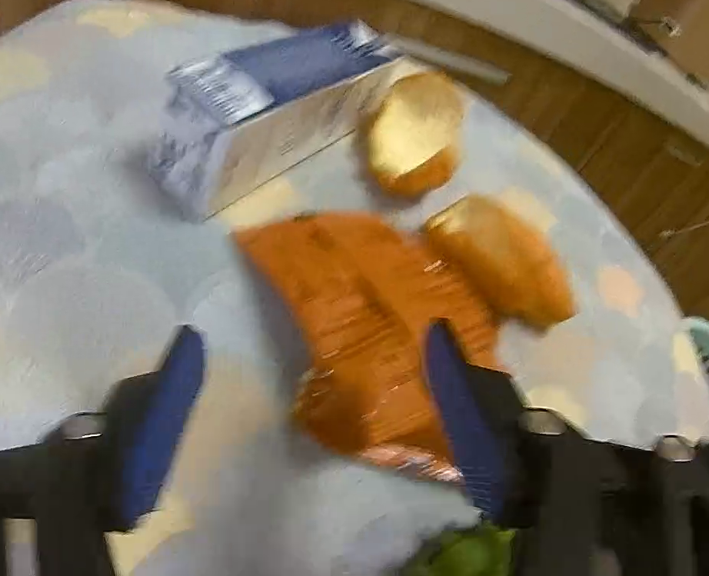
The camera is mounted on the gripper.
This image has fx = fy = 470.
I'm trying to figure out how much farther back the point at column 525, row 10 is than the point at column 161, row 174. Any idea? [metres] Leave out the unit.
0.155
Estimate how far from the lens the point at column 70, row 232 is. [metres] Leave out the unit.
0.160
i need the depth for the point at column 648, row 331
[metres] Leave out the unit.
0.301
